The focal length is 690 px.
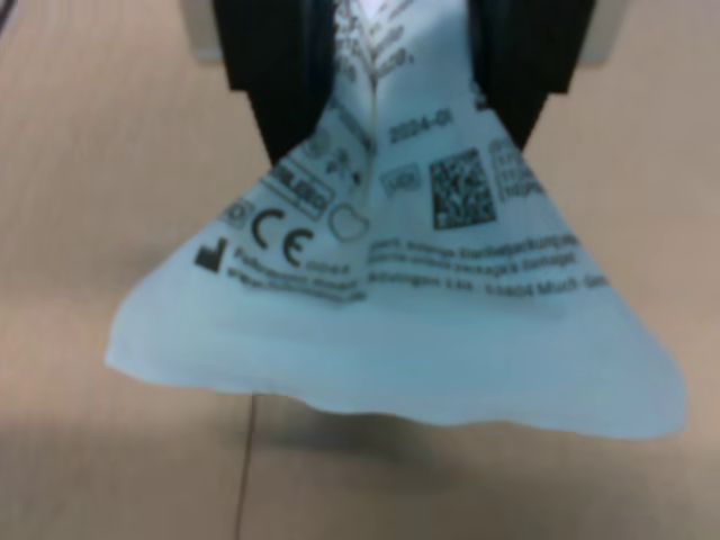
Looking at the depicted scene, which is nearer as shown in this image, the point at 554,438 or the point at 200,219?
the point at 554,438

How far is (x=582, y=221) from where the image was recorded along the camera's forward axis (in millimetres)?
151

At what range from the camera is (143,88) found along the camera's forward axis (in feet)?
0.558

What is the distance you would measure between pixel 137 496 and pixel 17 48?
0.123m

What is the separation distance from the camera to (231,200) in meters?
0.151

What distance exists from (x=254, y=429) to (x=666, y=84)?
134 mm

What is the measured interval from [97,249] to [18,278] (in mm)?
15

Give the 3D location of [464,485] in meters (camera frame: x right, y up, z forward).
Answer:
(0.017, -0.036, 0.117)

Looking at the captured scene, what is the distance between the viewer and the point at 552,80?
0.315 ft

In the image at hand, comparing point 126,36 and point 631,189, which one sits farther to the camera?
point 126,36

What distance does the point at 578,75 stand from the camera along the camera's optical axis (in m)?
0.179

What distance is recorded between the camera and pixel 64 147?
15.8 centimetres

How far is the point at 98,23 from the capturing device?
184 mm

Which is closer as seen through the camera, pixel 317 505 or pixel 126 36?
pixel 317 505

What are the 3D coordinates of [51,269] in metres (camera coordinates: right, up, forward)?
(-0.062, 0.000, 0.139)

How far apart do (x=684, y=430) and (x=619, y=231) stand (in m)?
0.045

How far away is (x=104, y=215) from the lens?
0.147 metres

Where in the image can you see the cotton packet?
[394,293]
